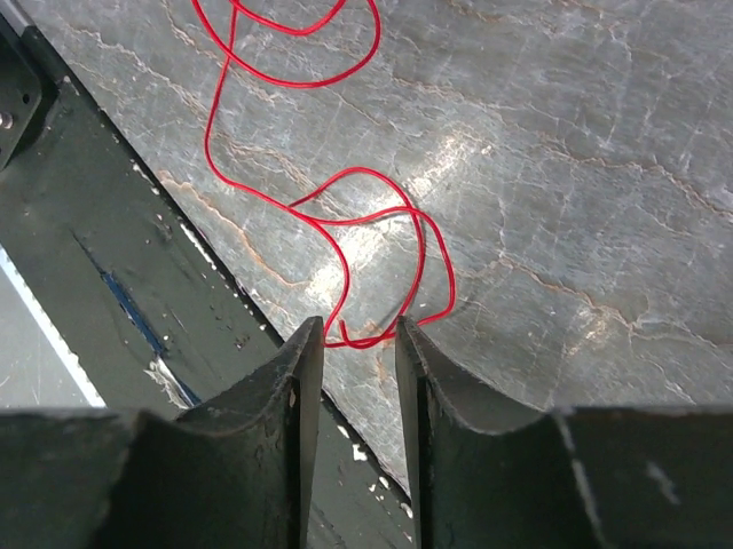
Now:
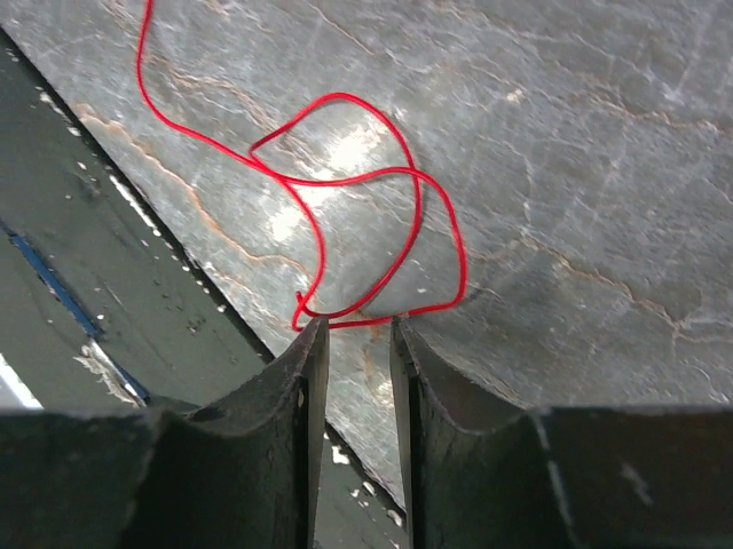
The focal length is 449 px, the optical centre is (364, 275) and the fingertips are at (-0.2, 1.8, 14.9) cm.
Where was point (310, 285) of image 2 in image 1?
[334, 304]
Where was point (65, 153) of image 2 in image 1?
[148, 208]
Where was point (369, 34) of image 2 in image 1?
[376, 111]
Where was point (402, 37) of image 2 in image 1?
[401, 111]
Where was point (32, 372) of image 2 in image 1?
[108, 386]
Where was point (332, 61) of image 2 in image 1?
[350, 131]
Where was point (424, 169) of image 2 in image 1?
[420, 208]
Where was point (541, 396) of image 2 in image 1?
[525, 392]
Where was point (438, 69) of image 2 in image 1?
[427, 133]
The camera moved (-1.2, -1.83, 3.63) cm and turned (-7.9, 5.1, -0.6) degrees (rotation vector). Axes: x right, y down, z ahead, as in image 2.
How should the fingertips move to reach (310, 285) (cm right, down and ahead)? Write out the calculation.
Same point in image 1: (334, 304)
Lens distortion: small
With the camera's turn undone = (334, 304) rotated by (7.9, -5.1, 0.6) degrees = (293, 241)
Parallax in y = 241 - 285 = -44 px
Pixels from centre = 241 - 275 = -34 px
Depth = (focal length * move down - pixels from centre * move ahead) / parallax = (449 * (-1.83) - (-34) * 3.63) / (-44) = (-821.67 - (-123.42)) / (-44) = -698.25 / (-44) = 15.9 cm
Right of the camera = (x - centre x) * depth / focal length = (310 - 364) * 15.9 / 449 = -1.9 cm
Down from the camera = (y - centre y) * depth / focal length = (285 - 275) * 15.9 / 449 = 0.4 cm
From the fingertips = (right, down, depth) - fingertips = (-1.9, 0.4, 15.9) - (-0.2, 1.8, 14.9) = (-1.7, -1.4, 1.0) cm
Between the fingers? no
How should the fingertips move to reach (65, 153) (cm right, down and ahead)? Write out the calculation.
Same point in image 1: (148, 208)
Lens distortion: small
With the camera's turn undone = (148, 208) rotated by (7.9, -5.1, 0.6) degrees = (89, 135)
Parallax in x = 89 - 65 = 24 px
Pixels from centre = 89 - 364 = -275 px
Depth = (focal length * move right - pixels from centre * move ahead) / parallax = (449 * (-1.2) - (-275) * 3.63) / 24 = (-538.8 - (-998.25)) / 24 = 459.45 / 24 = 19.1 cm
Right of the camera ≈ -12.9 cm
Down from the camera ≈ -5.2 cm
From the fingertips = (right, down, depth) - fingertips = (-12.9, -5.2, 19.1) - (-0.2, 1.8, 14.9) = (-12.7, -7.0, 4.2) cm
Between the fingers? no
